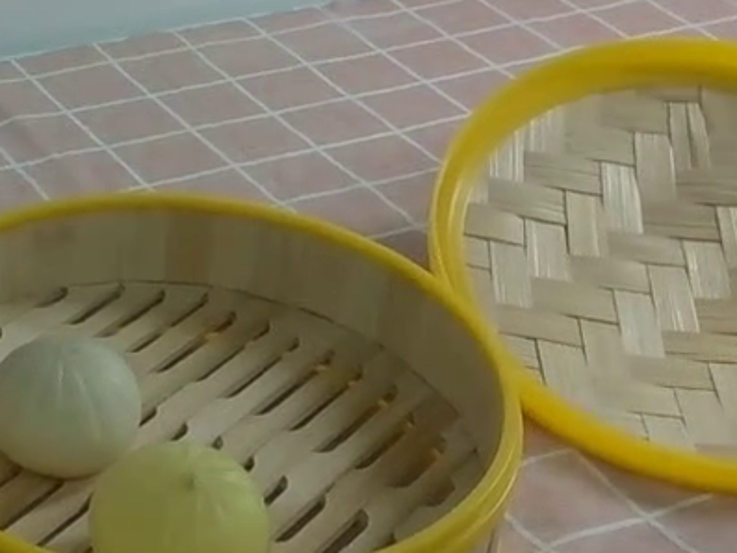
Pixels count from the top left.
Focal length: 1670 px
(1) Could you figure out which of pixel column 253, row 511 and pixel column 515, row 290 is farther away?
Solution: Pixel column 515, row 290.
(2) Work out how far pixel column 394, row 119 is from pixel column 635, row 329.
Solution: About 21.1 cm.
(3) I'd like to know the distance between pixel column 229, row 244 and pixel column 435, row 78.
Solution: About 29.5 cm.
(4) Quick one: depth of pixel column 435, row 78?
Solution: About 90.8 cm.
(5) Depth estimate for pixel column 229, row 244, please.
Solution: About 64.1 cm.
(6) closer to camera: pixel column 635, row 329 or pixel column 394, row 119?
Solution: Pixel column 635, row 329.
